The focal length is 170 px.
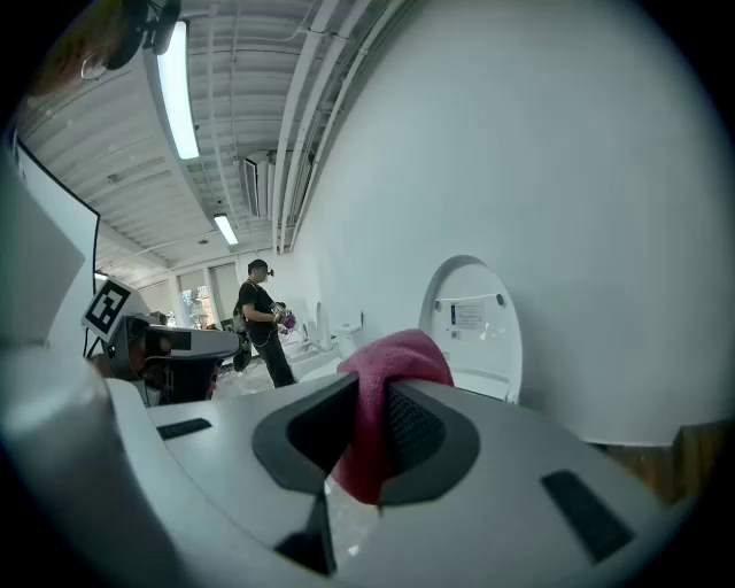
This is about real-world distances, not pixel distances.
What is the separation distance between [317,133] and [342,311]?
2.115m

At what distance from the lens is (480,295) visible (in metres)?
0.556

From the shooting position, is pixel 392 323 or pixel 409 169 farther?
pixel 392 323

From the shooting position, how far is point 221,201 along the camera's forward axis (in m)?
2.007

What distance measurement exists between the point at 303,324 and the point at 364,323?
5.285 ft

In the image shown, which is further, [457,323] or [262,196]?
[262,196]

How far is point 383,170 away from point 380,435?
1.291 m

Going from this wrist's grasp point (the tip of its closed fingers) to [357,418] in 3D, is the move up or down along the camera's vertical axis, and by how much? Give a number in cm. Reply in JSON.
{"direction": "down", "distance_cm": 2.3}

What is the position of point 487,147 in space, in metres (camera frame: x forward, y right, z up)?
(0.487, 0.466, 0.570)

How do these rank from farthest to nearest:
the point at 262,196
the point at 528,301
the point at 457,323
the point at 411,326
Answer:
the point at 262,196 > the point at 411,326 > the point at 457,323 > the point at 528,301

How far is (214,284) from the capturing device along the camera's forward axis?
3662mm

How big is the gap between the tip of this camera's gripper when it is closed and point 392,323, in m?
1.271

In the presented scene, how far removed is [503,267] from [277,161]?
2160mm

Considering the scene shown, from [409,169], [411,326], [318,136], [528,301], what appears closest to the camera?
[528,301]

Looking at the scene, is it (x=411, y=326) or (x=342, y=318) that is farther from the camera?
(x=342, y=318)

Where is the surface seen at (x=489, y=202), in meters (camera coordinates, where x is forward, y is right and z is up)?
(0.565, 0.478, 0.354)

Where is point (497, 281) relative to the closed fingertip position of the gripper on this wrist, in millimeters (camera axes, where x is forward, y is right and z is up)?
(393, 433, 85)

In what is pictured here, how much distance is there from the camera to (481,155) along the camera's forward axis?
0.519m

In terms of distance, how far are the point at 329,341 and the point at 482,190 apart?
1804mm

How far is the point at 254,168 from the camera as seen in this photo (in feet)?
4.973

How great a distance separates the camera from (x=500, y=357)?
492 millimetres

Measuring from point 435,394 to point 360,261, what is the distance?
1.509m

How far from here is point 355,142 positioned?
1.172 meters

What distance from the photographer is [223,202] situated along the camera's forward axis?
2.054 meters

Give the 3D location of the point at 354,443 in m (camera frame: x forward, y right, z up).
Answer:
(0.087, -0.010, -0.095)

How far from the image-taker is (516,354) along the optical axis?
17.52 inches

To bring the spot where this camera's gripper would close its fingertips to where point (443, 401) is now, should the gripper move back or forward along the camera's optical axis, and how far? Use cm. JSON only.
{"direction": "back", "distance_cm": 3.8}
